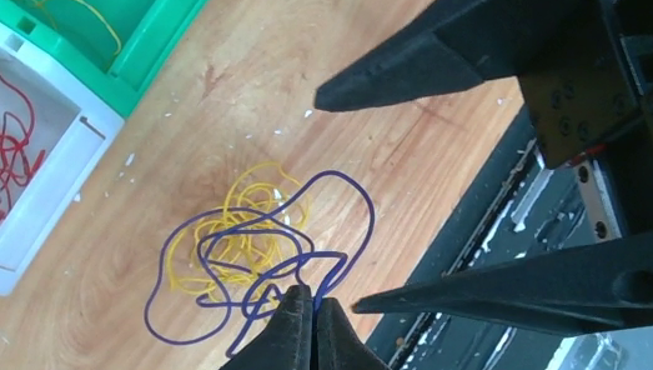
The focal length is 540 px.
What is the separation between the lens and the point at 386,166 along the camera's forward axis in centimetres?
41.0

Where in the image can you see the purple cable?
[252, 264]

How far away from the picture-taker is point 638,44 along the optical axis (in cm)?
16.1

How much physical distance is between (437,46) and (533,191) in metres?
0.322

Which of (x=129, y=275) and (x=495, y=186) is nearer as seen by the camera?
(x=129, y=275)

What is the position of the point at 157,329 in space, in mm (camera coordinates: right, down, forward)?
(-112, 95, 347)

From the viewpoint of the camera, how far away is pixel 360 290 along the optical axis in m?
0.399

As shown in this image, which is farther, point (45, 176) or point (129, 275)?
point (129, 275)

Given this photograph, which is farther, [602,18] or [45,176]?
[45,176]

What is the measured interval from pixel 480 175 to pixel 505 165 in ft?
0.083

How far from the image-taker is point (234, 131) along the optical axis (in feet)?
1.217

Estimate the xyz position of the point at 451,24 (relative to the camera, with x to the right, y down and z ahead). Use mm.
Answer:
(37, -47, 164)

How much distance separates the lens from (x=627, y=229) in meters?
0.177

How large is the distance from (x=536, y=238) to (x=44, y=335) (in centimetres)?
38.1

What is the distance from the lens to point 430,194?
16.61 inches

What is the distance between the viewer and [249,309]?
0.369 meters

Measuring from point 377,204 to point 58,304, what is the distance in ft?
0.750

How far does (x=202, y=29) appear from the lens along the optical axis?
36.7 cm
